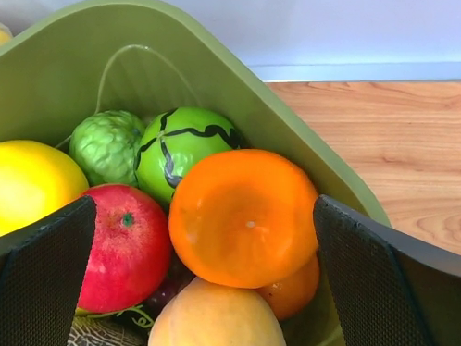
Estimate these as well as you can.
Weighing the orange fruit at (287,296) against the yellow fruit at (217,333), the one closer to the hand is the yellow fruit.
